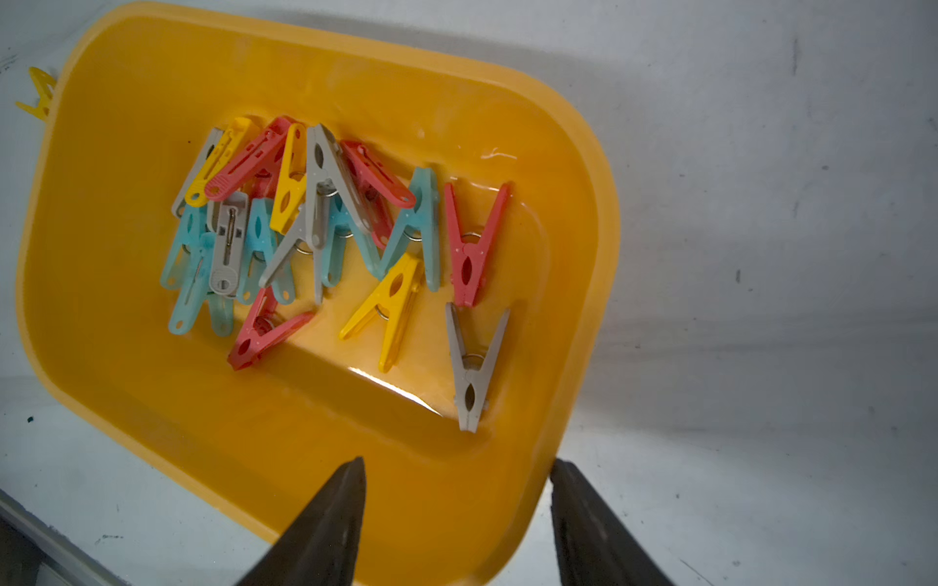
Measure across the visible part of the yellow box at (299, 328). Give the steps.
Actual size ~ 16.8 cm
Edge pixels: (253, 530), (367, 40)
Apparent size = sqrt((367 - 253)**2 + (530 - 40)**2) = 503 px
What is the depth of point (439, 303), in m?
0.168
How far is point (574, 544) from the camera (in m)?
0.078
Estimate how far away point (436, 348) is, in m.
0.169
